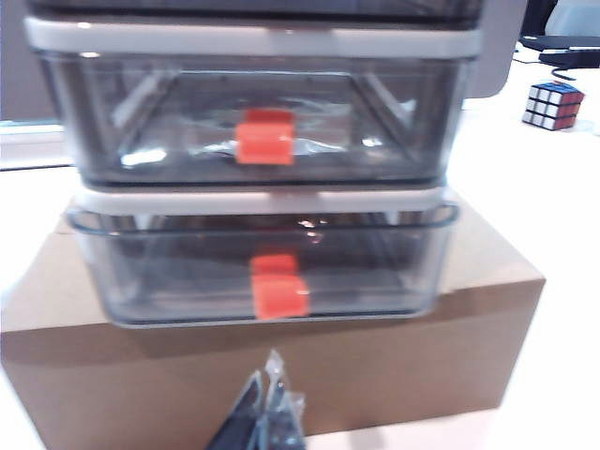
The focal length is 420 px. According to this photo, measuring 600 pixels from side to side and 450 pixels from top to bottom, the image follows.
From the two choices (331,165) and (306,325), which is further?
(306,325)

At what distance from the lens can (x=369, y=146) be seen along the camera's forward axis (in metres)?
0.141

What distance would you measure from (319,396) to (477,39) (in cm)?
16.6

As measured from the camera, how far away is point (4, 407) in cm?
22.9

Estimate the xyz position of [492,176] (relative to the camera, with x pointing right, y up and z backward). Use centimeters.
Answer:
(22.8, 6.1, -52.8)

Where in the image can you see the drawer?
(258,168)

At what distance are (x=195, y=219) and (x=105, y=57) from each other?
0.058 metres

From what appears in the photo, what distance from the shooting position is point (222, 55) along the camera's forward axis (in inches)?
4.78

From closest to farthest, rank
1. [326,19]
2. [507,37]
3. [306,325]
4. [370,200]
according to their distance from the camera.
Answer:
1. [326,19]
2. [370,200]
3. [306,325]
4. [507,37]

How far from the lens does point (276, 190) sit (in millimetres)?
142

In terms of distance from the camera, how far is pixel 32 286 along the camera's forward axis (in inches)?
7.14

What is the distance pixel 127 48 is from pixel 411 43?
0.079 m

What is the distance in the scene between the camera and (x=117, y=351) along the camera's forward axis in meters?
0.174

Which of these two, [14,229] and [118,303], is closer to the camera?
[118,303]

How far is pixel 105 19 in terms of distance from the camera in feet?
0.375

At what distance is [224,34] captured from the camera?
11.8cm

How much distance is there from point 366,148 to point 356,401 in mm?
136

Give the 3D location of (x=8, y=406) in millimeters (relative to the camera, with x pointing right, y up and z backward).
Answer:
(-162, -98, -229)
